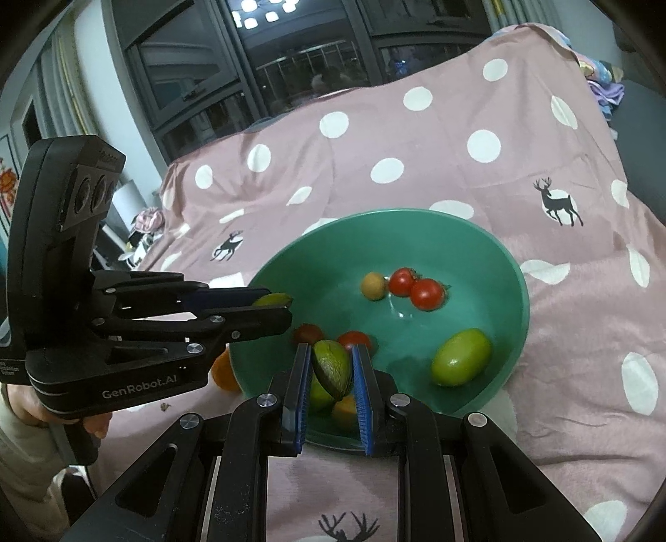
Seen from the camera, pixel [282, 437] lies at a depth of 67 mm.
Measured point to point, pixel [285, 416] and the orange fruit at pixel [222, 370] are 161 mm apart.
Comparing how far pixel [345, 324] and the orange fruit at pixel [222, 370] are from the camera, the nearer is the orange fruit at pixel [222, 370].
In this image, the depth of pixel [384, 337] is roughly 225 mm.
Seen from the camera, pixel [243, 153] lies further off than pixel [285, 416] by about 496 mm.
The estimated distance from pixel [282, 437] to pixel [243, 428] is 13 mm.
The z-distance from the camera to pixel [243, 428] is 63 mm.
